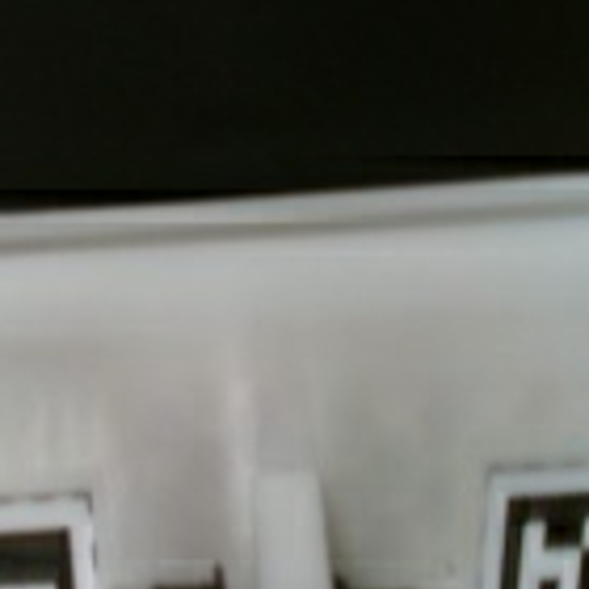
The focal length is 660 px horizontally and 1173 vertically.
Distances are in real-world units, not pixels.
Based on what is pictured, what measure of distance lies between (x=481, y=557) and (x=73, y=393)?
0.156 feet

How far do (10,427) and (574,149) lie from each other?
0.242ft

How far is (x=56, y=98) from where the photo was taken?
0.266 feet

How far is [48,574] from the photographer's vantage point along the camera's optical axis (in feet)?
0.27

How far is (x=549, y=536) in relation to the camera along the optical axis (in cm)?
7.5

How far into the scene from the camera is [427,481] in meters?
0.07

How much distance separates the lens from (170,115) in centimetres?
8.3

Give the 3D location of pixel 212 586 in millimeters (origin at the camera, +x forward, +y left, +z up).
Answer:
(72, 9, -18)

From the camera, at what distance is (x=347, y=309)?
67 mm

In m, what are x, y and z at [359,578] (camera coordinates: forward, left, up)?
(0.074, -0.007, -0.017)

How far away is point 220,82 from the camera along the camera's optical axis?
8.3 centimetres

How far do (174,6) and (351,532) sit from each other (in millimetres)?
41

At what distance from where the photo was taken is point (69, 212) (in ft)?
0.26

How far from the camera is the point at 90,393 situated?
0.255ft

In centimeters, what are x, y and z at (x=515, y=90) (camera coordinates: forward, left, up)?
(8.7, -2.8, 1.5)

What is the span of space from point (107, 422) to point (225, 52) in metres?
0.03

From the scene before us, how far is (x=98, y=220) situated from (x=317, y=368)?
3.0 centimetres

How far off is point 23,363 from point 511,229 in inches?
2.13
